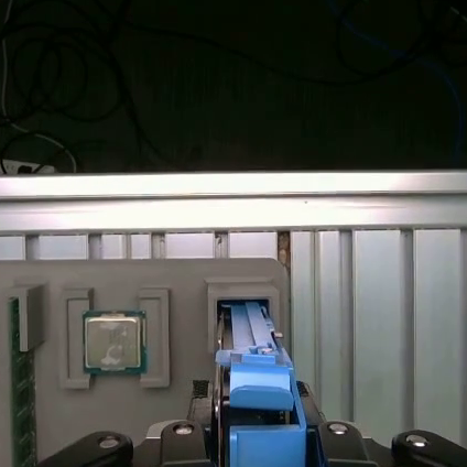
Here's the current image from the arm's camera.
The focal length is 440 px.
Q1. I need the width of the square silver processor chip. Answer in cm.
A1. 3.4

